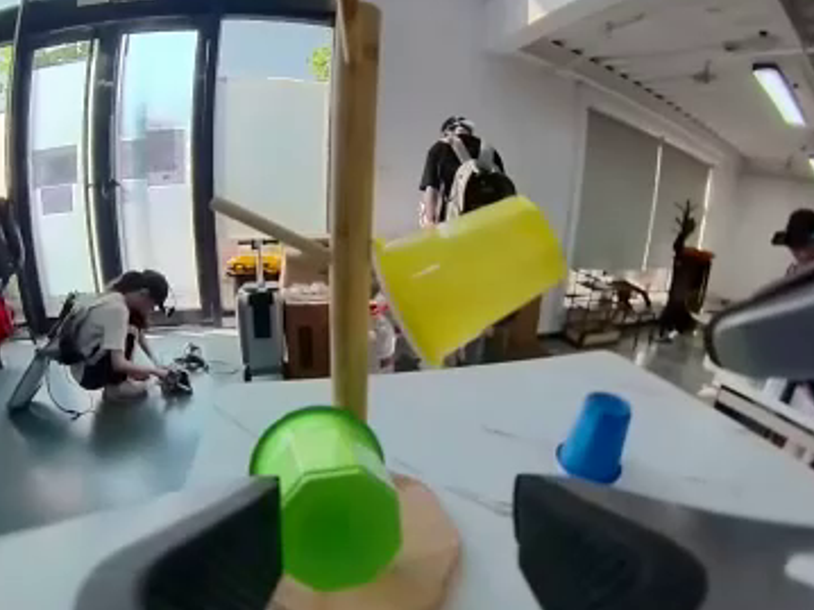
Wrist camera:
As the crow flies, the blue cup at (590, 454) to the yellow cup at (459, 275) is 27.3 centimeters.
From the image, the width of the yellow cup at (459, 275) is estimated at 5.1 centimeters.
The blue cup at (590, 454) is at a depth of 29.7 centimeters.
